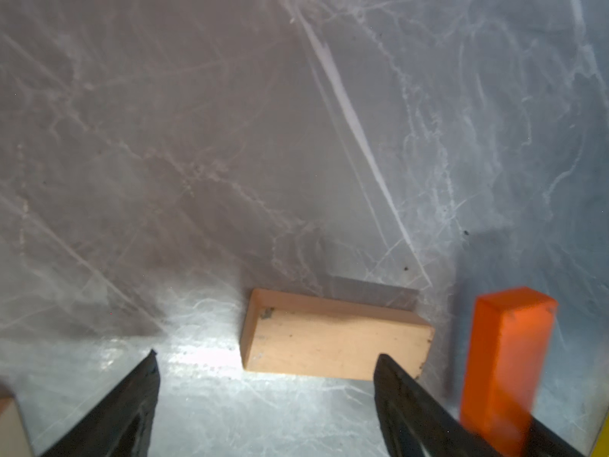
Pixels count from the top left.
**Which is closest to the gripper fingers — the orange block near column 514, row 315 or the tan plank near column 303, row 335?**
The tan plank sits closer.

